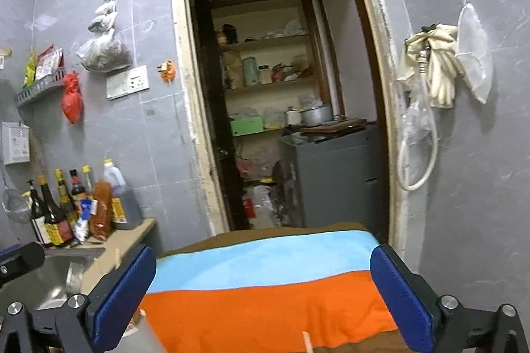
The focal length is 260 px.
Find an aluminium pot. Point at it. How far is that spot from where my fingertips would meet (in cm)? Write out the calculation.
Where the fingertips would meet: at (263, 244), depth ≈ 12.9 cm
Aluminium pot: at (317, 115), depth ≈ 149.8 cm
Forward = object depth - fingertip depth = 149.8 - 12.9 = 136.9 cm
Right of the fingertips ≈ 34.4 cm
Down from the fingertips ≈ -39.0 cm
Distance = sqrt(forward^2 + right^2 + down^2) = sqrt(136.9^2 + 34.4^2 + (-39.0)^2) = 146.4 cm
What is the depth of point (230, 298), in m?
0.409
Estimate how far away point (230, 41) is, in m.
1.924
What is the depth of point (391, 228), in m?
0.987
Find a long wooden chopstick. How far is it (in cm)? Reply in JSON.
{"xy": [306, 334], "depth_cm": 30.7}
